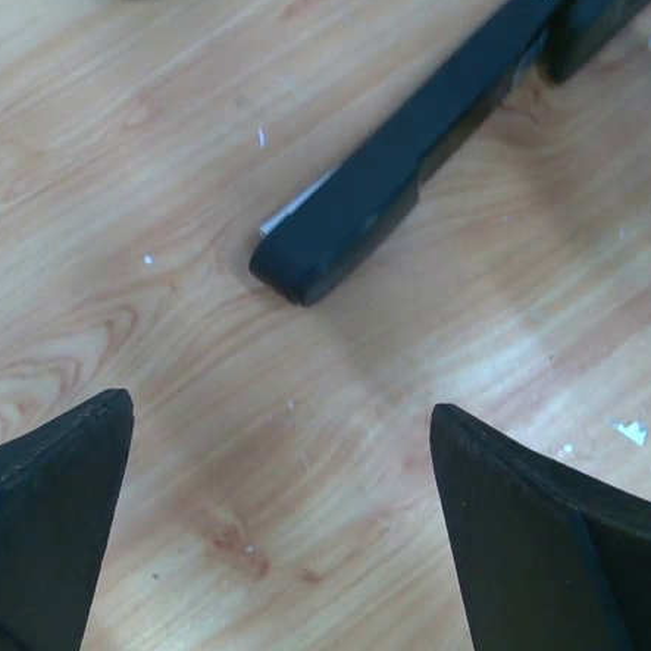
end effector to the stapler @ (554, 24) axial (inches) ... 5.5
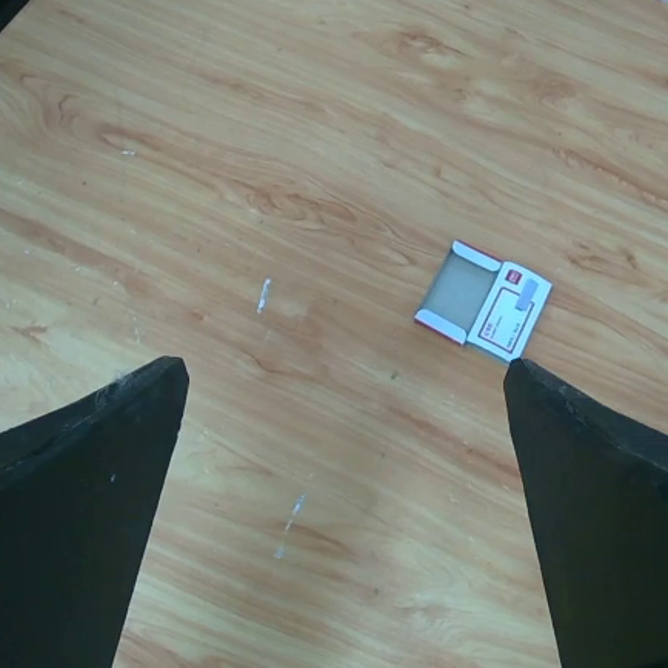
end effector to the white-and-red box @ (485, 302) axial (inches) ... 7.5
